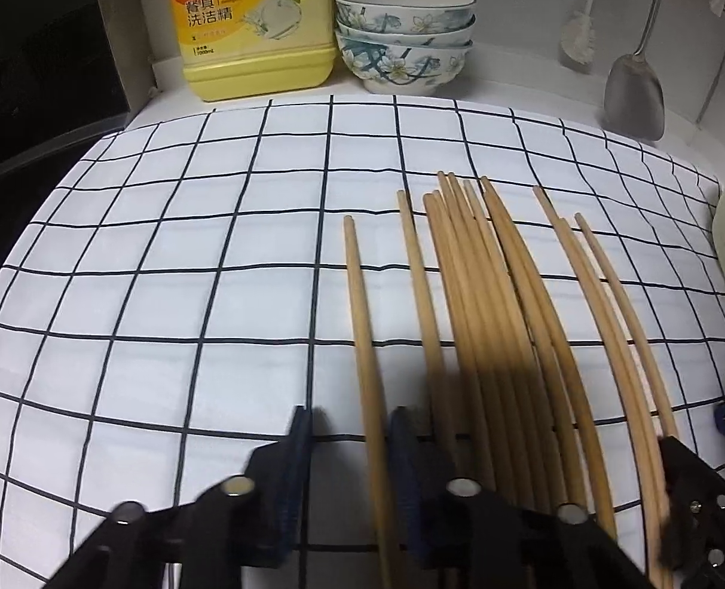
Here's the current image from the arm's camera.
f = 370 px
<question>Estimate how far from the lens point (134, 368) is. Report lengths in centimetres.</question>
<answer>13.2cm.</answer>
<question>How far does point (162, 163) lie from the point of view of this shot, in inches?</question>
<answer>The camera is 8.5in from point (162, 163).</answer>
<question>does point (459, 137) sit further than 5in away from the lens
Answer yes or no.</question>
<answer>yes</answer>
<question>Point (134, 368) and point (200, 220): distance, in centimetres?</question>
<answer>I'd say 9.0cm.</answer>
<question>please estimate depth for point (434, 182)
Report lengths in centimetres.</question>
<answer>20.9cm or so.</answer>
